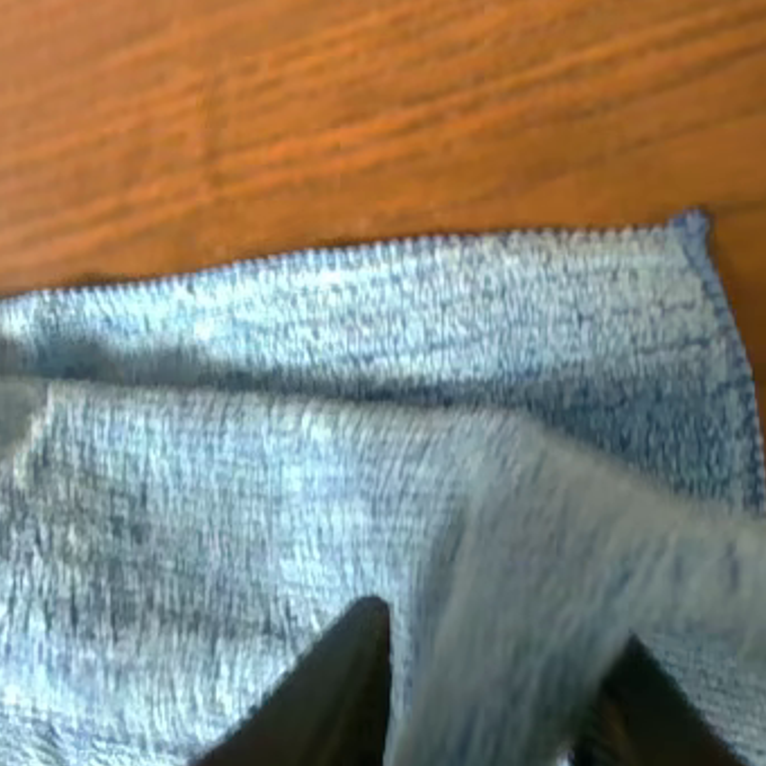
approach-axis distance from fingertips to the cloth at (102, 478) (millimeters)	52
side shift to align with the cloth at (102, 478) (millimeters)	75 left
